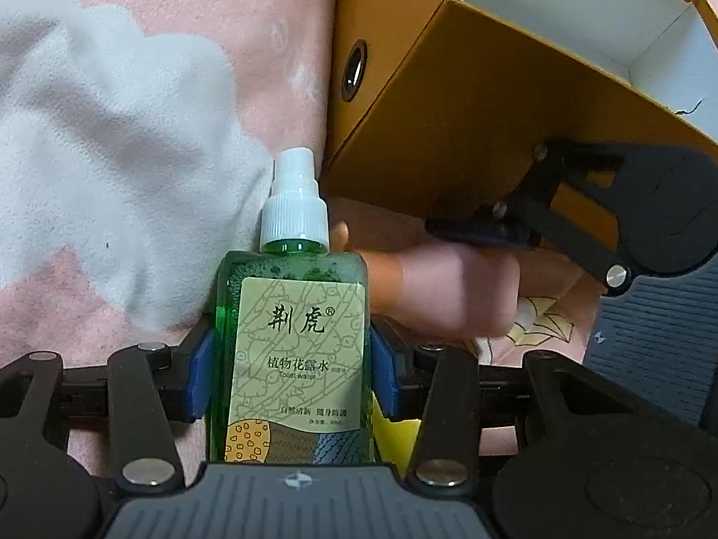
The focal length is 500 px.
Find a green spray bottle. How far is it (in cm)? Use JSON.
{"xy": [293, 305], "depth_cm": 13.1}
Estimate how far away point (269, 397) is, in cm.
12.1
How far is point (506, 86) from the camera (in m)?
0.150
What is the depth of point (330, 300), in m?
0.131
